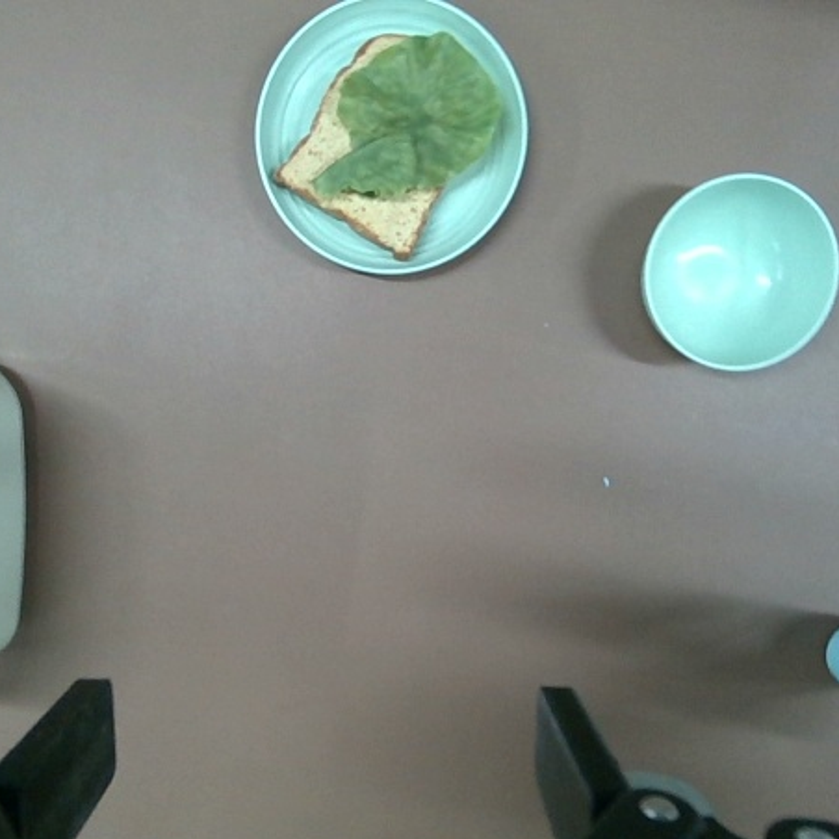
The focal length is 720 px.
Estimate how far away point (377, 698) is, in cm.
60.9
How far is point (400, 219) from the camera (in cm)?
53.2
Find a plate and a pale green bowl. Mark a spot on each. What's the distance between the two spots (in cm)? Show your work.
Plate: at (322, 47), depth ≈ 53.0 cm
Pale green bowl: at (743, 258), depth ≈ 53.7 cm
Offset in the image plane ≈ 35.2 cm
Depth offset = 53.7 − 53.0 = 0.7 cm
Straight-line distance = √(offset in the image plane² + depth offset²) = √(35.2² + 0.7²) = 35.2 cm
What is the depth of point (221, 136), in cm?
55.4
